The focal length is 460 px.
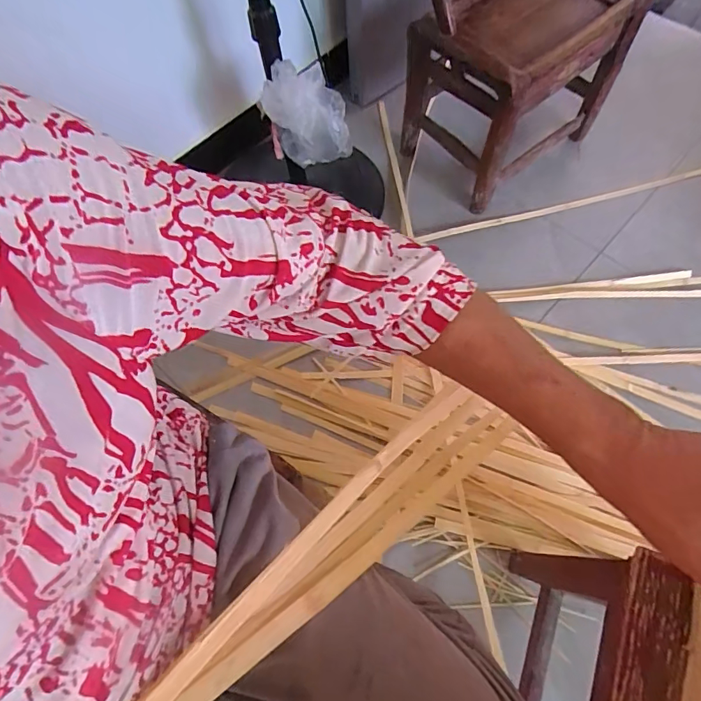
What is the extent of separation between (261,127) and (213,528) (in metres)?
0.942

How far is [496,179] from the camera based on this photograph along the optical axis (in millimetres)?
961

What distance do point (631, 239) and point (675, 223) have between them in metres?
0.098

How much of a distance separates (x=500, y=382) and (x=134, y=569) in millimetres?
249

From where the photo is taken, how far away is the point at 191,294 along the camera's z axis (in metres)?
0.242

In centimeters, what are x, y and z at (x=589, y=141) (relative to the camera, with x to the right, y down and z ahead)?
(58.4, -51.0, 112.2)

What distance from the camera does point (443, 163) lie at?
1.104m

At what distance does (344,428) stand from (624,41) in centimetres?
91.6

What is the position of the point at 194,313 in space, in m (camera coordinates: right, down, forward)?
(-0.086, -0.021, 0.253)

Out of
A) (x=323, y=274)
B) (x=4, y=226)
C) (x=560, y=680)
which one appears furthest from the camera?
(x=560, y=680)

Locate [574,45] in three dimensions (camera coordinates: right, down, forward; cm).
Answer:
(39.8, -54.2, 81.5)

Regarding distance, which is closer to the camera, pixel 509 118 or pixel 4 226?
pixel 4 226

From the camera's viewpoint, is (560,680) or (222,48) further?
(222,48)

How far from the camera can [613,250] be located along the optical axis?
98.8 cm

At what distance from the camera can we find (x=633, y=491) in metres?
0.222

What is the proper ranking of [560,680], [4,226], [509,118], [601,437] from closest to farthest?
[4,226], [601,437], [560,680], [509,118]

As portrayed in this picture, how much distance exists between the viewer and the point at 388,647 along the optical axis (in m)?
0.326

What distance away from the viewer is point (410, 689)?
31.1 cm

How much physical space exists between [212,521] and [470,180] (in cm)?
97.3

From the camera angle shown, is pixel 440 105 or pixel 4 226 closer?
pixel 4 226

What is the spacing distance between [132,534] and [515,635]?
650 millimetres

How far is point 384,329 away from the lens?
0.963ft

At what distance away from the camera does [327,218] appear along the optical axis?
0.297 meters
